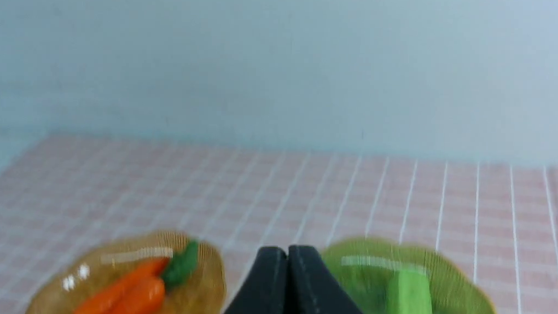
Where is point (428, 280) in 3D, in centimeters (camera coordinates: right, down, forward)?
(13.8, 11.5, 46.6)

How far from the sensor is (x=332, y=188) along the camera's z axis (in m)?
0.644

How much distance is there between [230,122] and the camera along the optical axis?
28.24 inches

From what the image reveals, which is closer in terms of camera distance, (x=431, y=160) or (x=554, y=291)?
(x=554, y=291)

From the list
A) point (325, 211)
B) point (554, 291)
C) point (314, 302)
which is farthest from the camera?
point (325, 211)

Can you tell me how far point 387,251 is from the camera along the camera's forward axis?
0.508 meters

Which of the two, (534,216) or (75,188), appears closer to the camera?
(534,216)

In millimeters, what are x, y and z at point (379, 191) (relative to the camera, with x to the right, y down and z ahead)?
(126, 44, 626)

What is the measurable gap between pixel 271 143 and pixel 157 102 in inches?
7.07

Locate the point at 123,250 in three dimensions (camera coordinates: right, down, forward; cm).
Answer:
(-16.6, 10.0, 53.1)

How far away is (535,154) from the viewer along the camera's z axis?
0.623 m

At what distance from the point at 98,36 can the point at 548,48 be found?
553 mm

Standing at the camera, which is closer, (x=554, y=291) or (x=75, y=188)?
(x=554, y=291)

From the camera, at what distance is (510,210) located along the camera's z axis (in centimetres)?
58.2

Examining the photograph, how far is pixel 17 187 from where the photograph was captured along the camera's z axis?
724mm

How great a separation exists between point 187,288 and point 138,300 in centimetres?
5.4

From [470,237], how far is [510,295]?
76 millimetres

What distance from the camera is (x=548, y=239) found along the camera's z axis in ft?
1.790

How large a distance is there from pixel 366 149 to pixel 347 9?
0.206 metres

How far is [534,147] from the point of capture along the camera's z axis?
0.618 m

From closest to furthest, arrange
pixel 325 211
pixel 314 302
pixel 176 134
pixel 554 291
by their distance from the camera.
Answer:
pixel 314 302 < pixel 554 291 < pixel 325 211 < pixel 176 134

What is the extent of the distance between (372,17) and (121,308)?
15.66 inches

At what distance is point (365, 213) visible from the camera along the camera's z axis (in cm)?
60.1
